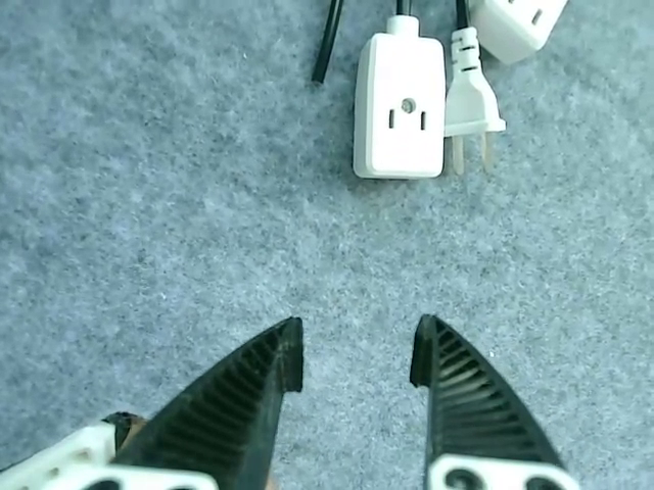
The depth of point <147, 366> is 17.2 centimeters.
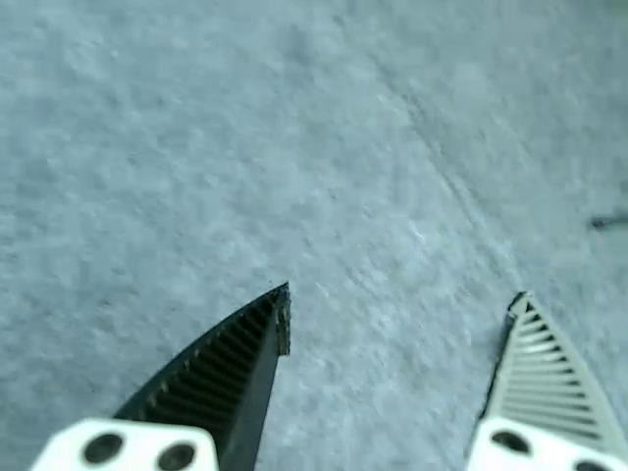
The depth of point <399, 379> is 17.8 centimeters.
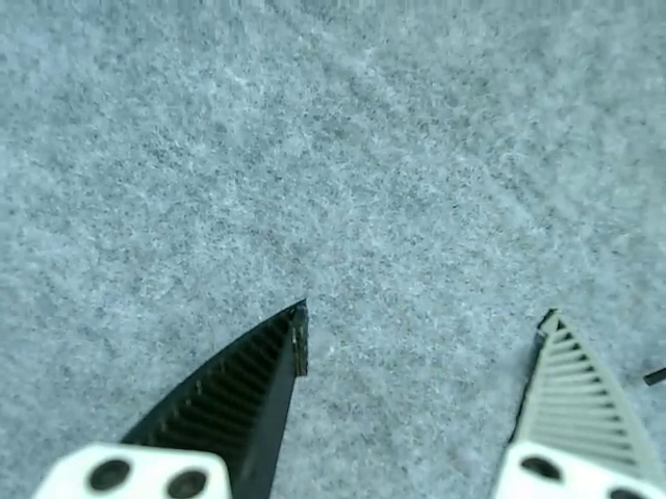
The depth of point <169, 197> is 14.0 centimeters.
